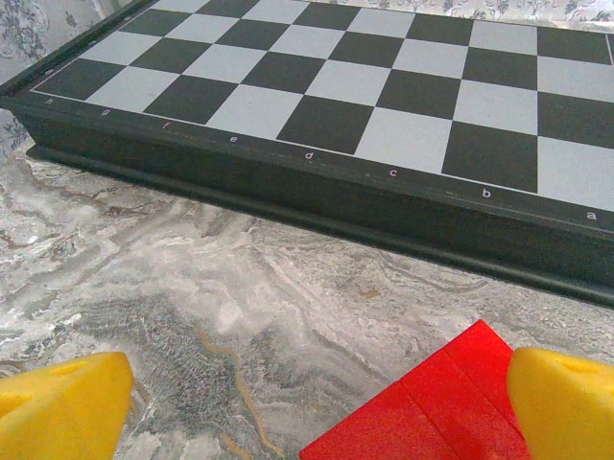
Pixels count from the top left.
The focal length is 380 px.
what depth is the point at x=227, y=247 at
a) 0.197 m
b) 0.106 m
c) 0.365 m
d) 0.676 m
a
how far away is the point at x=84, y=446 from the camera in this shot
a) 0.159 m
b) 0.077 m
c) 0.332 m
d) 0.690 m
b
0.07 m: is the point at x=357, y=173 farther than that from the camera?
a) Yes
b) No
a
